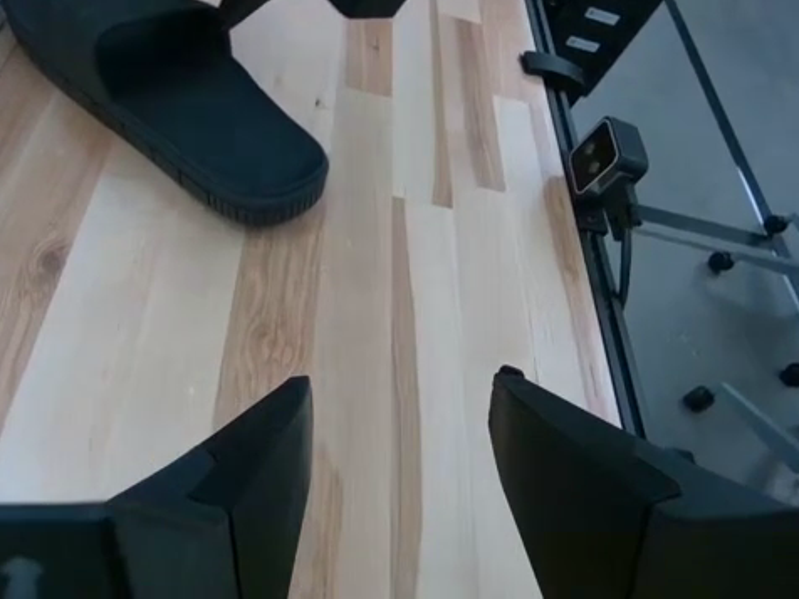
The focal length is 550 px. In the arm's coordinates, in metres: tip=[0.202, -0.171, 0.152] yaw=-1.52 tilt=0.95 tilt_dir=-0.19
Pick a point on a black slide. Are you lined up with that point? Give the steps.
Black slide: pixel (131, 51)
Spot straight below the gripper: (259, 532)
Error right in the picture: about -0.101 m
Error up in the picture: about 0.239 m
Picture right, in the arm's axes = (cos(yaw), sin(yaw)) = (cos(-1.52), sin(-1.52)) = (0.051, -0.999)
Picture up, in the arm's axes = (-sin(yaw), cos(yaw)) = (0.999, 0.051)
Move = error right * picture right + error up * picture up = -0.101 * (0.051, -0.999) + 0.239 * (0.999, 0.051) = (0.234, 0.113) m
Goal = tip + move = (0.202, -0.171) + (0.234, 0.113) = (0.436, -0.058) m
Distance to move = sqrt(0.234^2 + 0.113^2) = 0.260 m
Lined up (within 0.02 m)? 0.260 >= 0.02, so no
